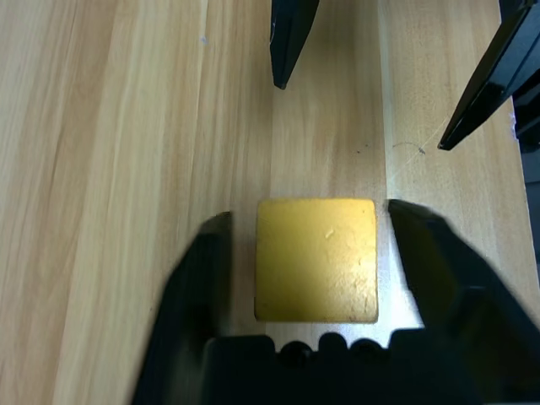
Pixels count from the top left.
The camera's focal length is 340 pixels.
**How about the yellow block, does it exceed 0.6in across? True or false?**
True

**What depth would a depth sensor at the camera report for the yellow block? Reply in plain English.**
About 4.2in from the camera.

